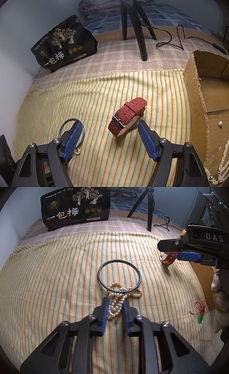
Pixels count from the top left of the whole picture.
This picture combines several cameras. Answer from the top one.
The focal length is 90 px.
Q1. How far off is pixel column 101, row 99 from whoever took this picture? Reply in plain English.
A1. 186 millimetres.

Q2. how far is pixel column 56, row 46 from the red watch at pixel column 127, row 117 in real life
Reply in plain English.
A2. They're about 315 millimetres apart.

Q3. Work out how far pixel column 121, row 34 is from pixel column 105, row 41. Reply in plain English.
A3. About 66 millimetres, straight-line.

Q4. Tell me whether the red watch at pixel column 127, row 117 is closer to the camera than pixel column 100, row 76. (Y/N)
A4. Y

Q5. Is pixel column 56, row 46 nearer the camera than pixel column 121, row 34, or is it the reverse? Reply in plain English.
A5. It's pixel column 56, row 46.

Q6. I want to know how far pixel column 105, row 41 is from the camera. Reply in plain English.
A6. It's roughly 309 millimetres from the lens.

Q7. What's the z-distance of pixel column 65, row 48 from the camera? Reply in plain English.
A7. Pixel column 65, row 48 sits about 254 millimetres away.

